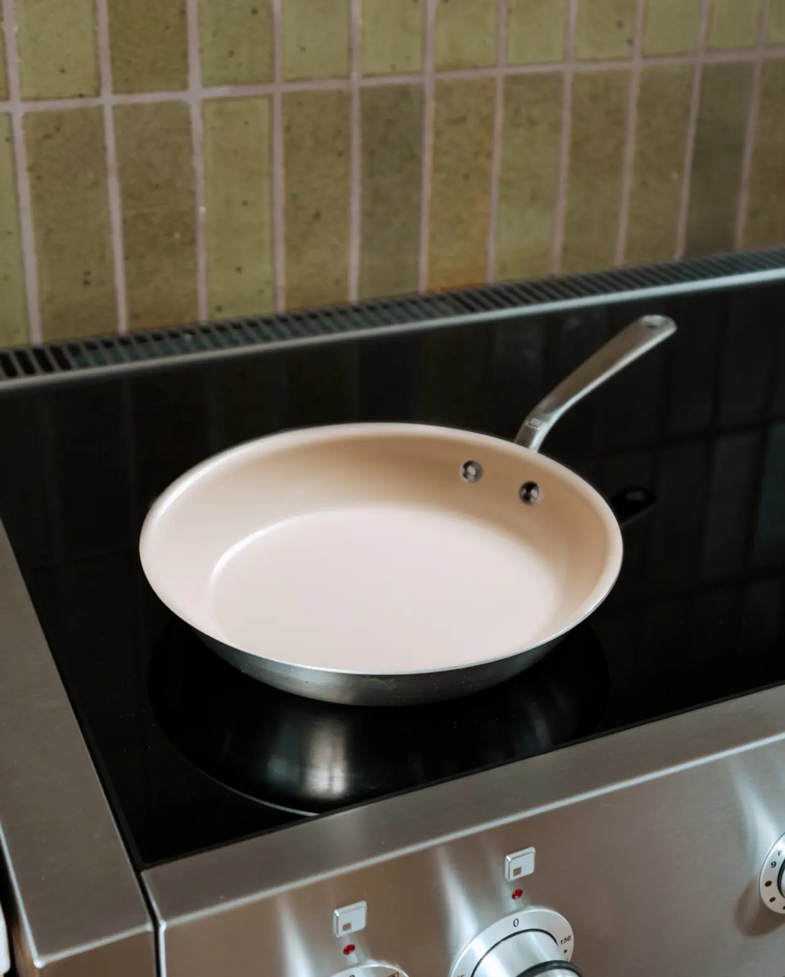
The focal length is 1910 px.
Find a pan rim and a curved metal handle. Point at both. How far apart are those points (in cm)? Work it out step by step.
Pan rim: pixel (354, 433), depth ≈ 107.8 cm
Curved metal handle: pixel (593, 374), depth ≈ 115.1 cm
Difference in the image plane ≈ 14.8 cm
Depth difference = 115.1 - 107.8 = 7.3 cm
Distance = √(difference in the image plane² + depth difference²) = √(14.8² + 7.3²) = 16.5 cm
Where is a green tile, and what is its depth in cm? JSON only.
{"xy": [72, 222], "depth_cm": 125.0}
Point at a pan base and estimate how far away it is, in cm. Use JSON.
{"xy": [384, 590], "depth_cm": 99.8}
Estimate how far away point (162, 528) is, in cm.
98.4
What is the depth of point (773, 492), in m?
1.12
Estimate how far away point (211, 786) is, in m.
0.87
